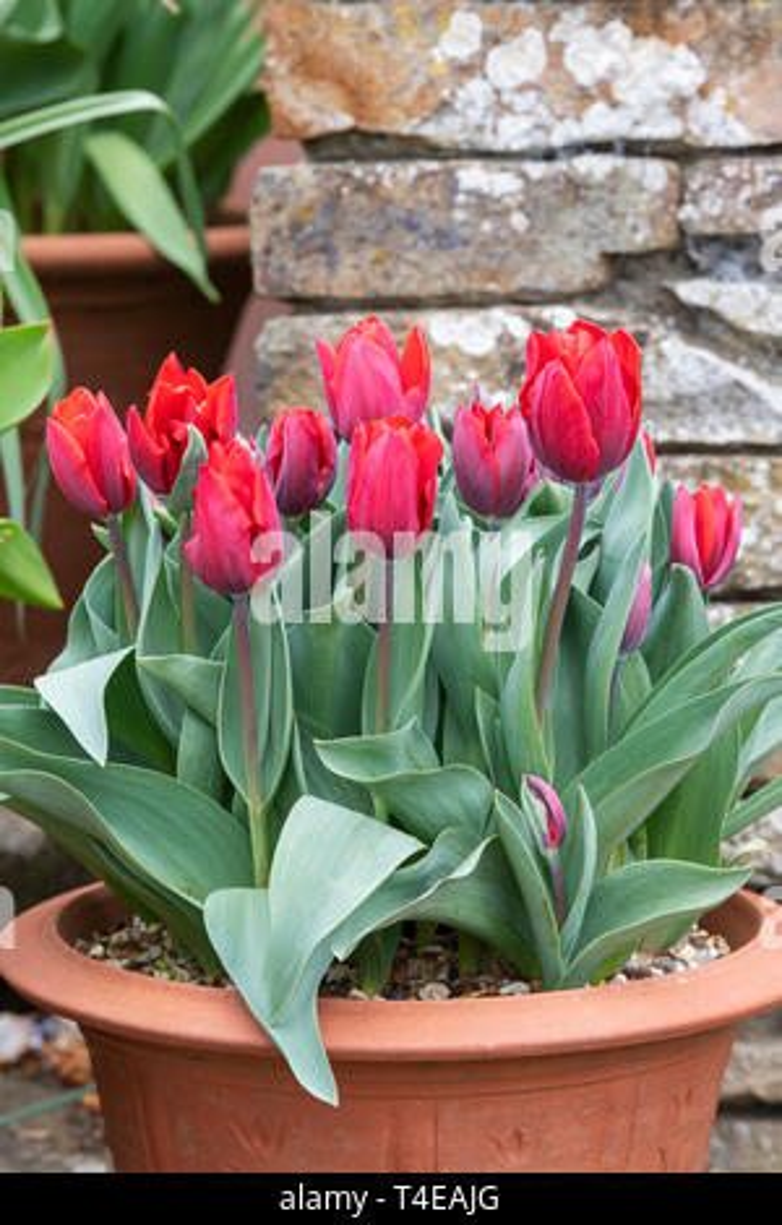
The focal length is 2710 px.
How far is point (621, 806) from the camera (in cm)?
112.1
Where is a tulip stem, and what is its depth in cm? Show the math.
Location: (251, 744)
Endpoints: (241, 598), (261, 887)
Apparent size = √((261 - 241)² + (887 - 598)²) = 290 px
Real size ≈ 12.0 cm
Distance from the camera = focal length × real size / apparent size = 2710 × 12.0 / 290 = 112.1 cm
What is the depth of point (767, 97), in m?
1.527
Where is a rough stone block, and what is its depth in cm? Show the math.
Location: (457, 228)
Endpoints: (254, 238), (676, 212)
Apparent size = √((676 - 254)² + (238 - 212)²) = 423 px
Real size ≈ 24.0 cm
Distance from the camera = focal length × real size / apparent size = 2710 × 24.0 / 423 = 153.8 cm
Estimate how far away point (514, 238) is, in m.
1.537
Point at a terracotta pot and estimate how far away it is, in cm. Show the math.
Location: (139, 306)
Endpoints: (50, 306), (243, 306)
Apparent size = 243 - 50 = 193 px
Real size ≈ 12.4 cm
Distance from the camera = focal length × real size / apparent size = 2710 × 12.4 / 193 = 174.1 cm
